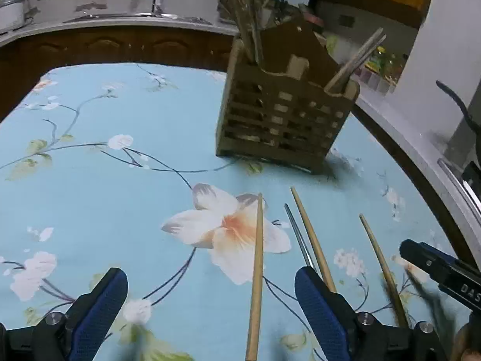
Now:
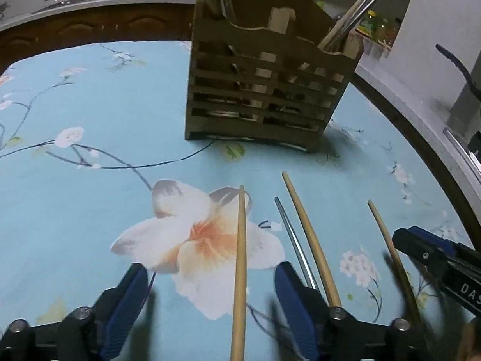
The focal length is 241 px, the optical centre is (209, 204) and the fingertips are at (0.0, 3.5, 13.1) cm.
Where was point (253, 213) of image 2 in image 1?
[268, 214]
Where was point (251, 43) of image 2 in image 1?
[275, 85]
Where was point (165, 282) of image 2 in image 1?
[203, 254]
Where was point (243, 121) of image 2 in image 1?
[263, 145]
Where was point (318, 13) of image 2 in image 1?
[327, 58]
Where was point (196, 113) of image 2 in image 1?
[227, 135]
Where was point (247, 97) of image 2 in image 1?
[267, 126]
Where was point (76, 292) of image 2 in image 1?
[129, 259]
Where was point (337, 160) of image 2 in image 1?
[336, 181]
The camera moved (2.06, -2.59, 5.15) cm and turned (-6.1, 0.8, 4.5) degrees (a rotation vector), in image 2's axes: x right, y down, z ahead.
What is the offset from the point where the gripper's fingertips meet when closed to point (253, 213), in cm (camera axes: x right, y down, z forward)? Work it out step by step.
Match in image 1: (268, 214)
Lens distortion: small
Corrected for the turn = (268, 214) rotated by (6.1, -0.8, -4.5) degrees = (264, 184)
Parallax in y = 184 - 213 = -29 px
Pixels from centre = 184 - 204 = -20 px
Depth = (focal length · move down - pixels from centre · move ahead) / parallax = (241 · (-2.59) - (-20) · 5.15) / (-29) = (-624.19 - (-103)) / (-29) = -521.19 / (-29) = 18.0 cm
Right of the camera = (x - centre x) · depth / focal length = (253 - 209) · 18.0 / 241 = 3.3 cm
Down from the camera = (y - centre y) · depth / focal length = (213 - 204) · 18.0 / 241 = 0.7 cm
From the fingertips = (right, down, depth) - fingertips = (3.3, 0.7, 18.0) - (0.0, 3.5, 13.1) = (3.3, -2.8, 4.9) cm
Would the fingertips close on that exact spot? no
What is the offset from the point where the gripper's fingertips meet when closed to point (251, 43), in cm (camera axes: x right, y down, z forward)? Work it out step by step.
Match in image 1: (275, 85)
Lens distortion: too large to triangulate
Depth ≈ 14.6 cm
Right of the camera ≈ 3.1 cm
Down from the camera ≈ -11.7 cm
From the fingertips = (right, down, depth) - fingertips = (3.1, -11.7, 14.6) - (0.0, 3.5, 13.1) = (3.1, -15.2, 1.5) cm
Would the fingertips close on that exact spot? no
